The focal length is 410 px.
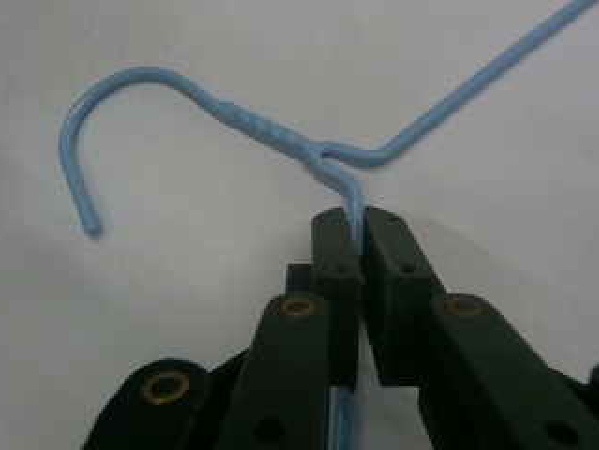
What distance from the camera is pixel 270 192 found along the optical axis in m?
0.122

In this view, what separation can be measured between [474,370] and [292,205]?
0.075 metres

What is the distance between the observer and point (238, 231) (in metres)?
0.120

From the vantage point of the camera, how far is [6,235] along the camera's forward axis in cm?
13.0

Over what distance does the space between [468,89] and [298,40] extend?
59 mm

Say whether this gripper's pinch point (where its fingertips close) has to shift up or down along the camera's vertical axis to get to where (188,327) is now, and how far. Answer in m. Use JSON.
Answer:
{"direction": "down", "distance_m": 0.020}

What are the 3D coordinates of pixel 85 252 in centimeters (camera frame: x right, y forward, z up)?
(-6.4, 12.4, -0.8)

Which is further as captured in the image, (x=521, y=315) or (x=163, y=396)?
(x=521, y=315)

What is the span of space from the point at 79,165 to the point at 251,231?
2.51 inches

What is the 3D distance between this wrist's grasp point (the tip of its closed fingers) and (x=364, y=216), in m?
0.013

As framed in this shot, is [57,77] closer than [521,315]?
No

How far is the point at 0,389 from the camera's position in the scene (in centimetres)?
11.4

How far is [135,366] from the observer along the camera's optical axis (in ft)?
0.364

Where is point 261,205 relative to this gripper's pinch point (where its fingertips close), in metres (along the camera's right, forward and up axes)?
(-0.025, 0.010, 0.014)

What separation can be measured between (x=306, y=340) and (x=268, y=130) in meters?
0.083

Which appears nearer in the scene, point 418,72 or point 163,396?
point 163,396

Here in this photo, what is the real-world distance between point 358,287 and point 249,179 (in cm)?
6.2

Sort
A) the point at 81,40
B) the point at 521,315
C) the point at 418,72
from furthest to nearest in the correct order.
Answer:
the point at 81,40
the point at 418,72
the point at 521,315

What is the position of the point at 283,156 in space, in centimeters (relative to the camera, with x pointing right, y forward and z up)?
(-0.5, 12.6, 2.1)

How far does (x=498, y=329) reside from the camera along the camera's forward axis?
0.064m

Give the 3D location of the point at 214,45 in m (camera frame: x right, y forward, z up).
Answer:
(-0.030, 0.144, 0.063)

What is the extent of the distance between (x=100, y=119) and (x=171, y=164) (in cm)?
3.3

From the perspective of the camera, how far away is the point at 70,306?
0.119 m

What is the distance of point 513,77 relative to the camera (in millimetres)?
124

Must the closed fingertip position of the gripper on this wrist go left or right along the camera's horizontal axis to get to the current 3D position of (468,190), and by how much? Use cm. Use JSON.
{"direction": "right", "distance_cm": 3.5}

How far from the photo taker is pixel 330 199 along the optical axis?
0.119 m

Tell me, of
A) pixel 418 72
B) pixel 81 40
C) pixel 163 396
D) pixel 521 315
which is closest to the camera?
pixel 163 396
